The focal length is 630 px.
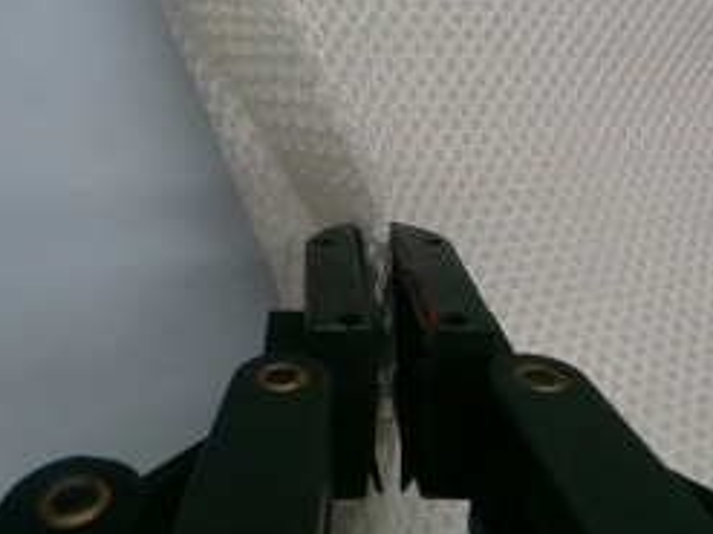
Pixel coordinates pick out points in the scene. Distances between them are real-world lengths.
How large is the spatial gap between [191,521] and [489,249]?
10.0cm

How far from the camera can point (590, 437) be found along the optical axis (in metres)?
0.065

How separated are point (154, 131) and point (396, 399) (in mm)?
87

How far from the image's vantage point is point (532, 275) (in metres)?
0.141

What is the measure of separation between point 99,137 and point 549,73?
0.115 m

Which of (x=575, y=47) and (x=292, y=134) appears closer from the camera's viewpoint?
(x=292, y=134)

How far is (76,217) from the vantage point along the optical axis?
0.127 metres

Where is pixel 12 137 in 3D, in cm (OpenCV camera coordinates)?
(-7.5, -2.8, 13.1)

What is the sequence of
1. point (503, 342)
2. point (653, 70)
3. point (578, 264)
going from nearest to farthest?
point (503, 342) → point (578, 264) → point (653, 70)

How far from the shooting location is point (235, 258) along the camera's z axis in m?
0.129

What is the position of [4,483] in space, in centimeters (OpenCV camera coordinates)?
(-6.1, 3.8, 10.6)

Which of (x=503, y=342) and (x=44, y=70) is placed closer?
(x=503, y=342)

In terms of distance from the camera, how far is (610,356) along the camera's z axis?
0.137 m

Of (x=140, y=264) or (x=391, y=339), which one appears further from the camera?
(x=140, y=264)

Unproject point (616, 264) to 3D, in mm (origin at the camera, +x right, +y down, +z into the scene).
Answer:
(62, -1, 154)

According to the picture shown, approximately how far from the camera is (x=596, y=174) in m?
0.166

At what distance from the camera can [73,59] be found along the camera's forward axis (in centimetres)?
14.2

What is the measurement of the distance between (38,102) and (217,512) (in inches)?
4.62

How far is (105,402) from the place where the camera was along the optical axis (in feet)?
0.376

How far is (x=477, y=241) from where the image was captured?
139 millimetres

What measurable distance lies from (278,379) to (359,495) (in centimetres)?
2.3

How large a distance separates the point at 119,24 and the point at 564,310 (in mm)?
125

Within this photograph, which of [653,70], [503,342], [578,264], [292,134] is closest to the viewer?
[503,342]
